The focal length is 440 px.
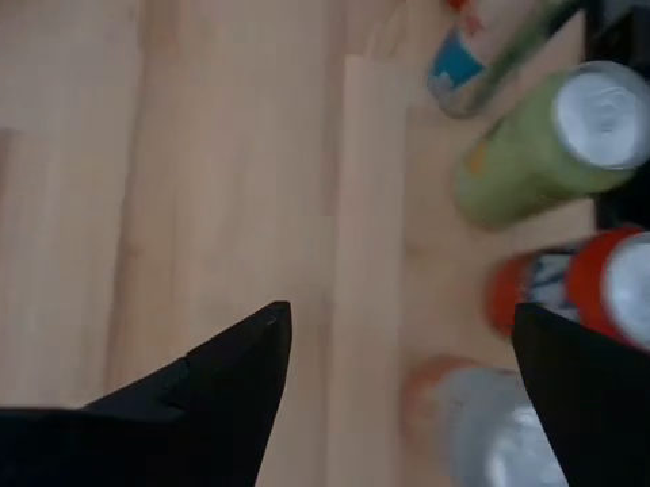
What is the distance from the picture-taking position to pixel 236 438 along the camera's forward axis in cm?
7.4

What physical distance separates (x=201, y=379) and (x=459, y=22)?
10.21 inches

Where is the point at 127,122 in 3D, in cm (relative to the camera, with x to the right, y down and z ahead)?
(-12.8, -7.9, 30.0)

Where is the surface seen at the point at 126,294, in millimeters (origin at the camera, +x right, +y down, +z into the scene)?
(-123, 32, 284)

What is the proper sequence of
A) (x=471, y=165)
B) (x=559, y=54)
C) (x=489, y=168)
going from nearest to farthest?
(x=489, y=168)
(x=471, y=165)
(x=559, y=54)

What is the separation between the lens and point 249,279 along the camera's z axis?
292 mm

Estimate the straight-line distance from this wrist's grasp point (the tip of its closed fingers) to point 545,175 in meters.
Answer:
0.146

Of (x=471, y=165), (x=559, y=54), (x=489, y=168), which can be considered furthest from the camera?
(x=559, y=54)

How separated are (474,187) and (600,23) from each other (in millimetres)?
182

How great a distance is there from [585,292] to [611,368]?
0.460 ft

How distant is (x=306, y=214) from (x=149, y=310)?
0.116 metres

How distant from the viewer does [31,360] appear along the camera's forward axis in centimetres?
27.4

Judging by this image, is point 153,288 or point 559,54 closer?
point 153,288

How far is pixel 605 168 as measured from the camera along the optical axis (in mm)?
194

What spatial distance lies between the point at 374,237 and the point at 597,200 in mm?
180

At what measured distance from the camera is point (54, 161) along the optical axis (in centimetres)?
29.2

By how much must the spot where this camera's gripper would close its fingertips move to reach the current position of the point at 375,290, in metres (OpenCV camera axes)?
(0.015, 0.012, 0.190)

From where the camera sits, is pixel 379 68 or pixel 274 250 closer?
pixel 274 250

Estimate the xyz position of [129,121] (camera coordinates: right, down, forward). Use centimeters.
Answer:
(-12.7, -8.0, 30.0)

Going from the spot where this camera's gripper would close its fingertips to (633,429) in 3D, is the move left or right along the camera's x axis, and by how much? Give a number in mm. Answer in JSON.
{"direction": "right", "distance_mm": 27}

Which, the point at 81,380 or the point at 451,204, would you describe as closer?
the point at 81,380

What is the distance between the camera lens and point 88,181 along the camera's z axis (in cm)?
29.2

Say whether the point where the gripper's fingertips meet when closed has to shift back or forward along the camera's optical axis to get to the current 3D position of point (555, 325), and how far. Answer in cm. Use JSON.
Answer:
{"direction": "back", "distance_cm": 2.2}

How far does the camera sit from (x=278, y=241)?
29.7 cm

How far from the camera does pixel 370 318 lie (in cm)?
29.5

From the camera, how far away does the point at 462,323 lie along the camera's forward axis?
0.300 m

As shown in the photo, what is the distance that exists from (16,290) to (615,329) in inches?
12.90
